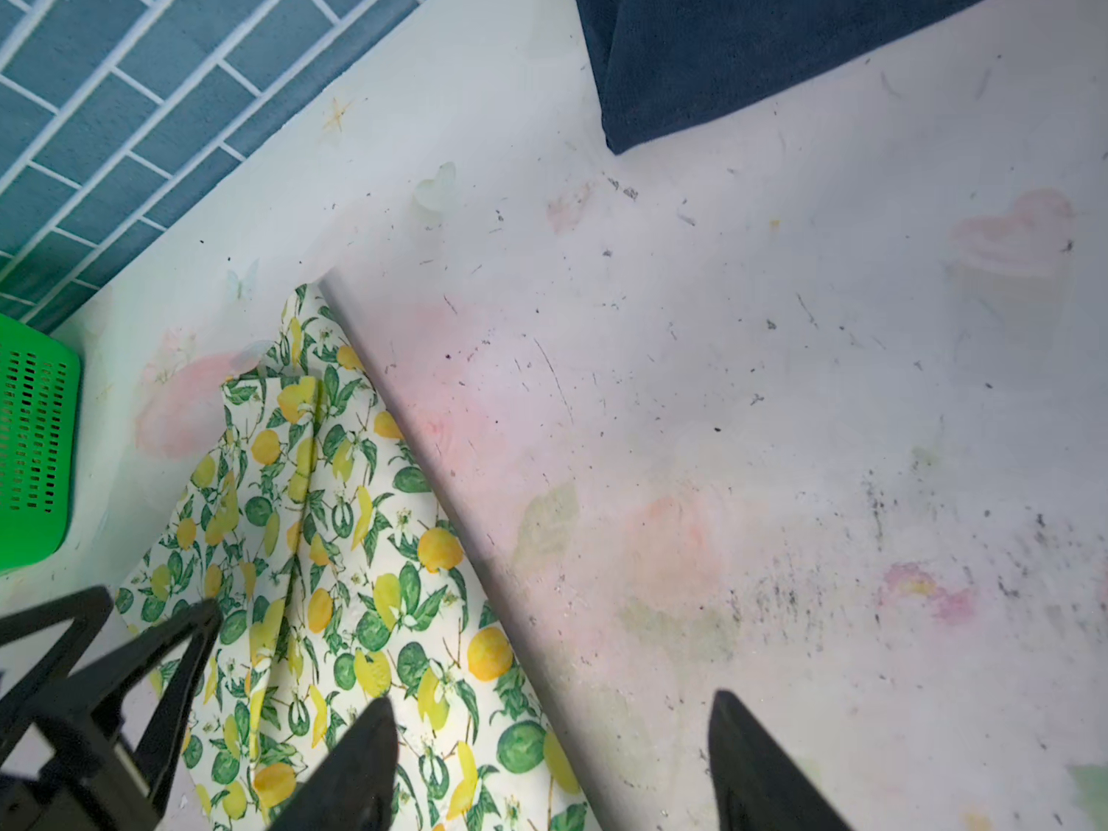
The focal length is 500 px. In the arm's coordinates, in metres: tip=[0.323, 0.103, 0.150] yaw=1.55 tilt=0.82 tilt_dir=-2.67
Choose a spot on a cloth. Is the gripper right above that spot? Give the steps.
Cloth: pixel (309, 533)
Going straight down, the gripper lands at: (687, 626)
Offset right in the picture ≈ -0.224 m
Offset up in the picture ≈ 0.038 m
Picture right, in the arm's axes = (cos(yaw), sin(yaw)) = (cos(1.55), sin(1.55)) = (0.021, 1.000)
Picture up, in the arm's axes = (-sin(yaw), cos(yaw)) = (-1.000, 0.021)
Move = offset right × picture right + offset up × picture up = -0.224 × (0.021, 1.000) + 0.038 × (-1.000, 0.021) = (-0.043, -0.223) m
Target = tip + move = (0.323, 0.103) + (-0.043, -0.223) = (0.280, -0.120) m
Distance to move = √((-0.043)² + (-0.223)²) = 0.227 m
Lined up (within 0.02 m)? 0.227 ≥ 0.02, so no
